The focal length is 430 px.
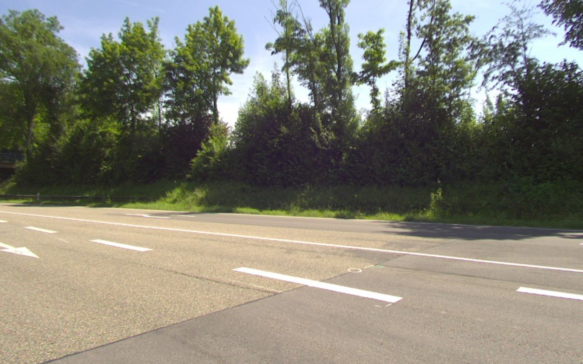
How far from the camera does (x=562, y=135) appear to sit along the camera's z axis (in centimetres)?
1704

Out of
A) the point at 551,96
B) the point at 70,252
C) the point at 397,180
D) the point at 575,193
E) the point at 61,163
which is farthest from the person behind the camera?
the point at 61,163

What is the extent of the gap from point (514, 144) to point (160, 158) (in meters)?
26.7

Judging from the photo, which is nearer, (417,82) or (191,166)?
(417,82)

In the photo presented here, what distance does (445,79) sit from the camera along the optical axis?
20764 mm

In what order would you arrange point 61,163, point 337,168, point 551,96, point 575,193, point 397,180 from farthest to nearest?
point 61,163 > point 337,168 > point 397,180 > point 551,96 > point 575,193

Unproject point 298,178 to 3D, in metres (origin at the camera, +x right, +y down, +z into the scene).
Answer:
(0.44, -0.19, 25.01)

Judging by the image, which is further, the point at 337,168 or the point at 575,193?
the point at 337,168

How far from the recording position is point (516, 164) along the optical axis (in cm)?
1762

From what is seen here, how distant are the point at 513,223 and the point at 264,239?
8614 millimetres

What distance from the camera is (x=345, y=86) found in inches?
999

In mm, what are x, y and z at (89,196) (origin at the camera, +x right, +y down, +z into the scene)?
(-18360, 1251, 39698)

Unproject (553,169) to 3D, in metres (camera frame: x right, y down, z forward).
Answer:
(10.28, -0.49, 16.76)

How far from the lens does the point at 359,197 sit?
68.9ft

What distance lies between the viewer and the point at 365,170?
22.2 metres

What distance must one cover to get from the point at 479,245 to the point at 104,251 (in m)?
8.18

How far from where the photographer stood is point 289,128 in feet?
87.9

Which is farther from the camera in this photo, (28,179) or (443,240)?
(28,179)

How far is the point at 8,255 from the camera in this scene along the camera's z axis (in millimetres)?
9331

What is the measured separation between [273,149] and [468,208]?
12.2 metres

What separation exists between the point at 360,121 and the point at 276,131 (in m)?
5.30

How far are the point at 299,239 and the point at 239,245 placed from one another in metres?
1.53

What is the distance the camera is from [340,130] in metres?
24.7
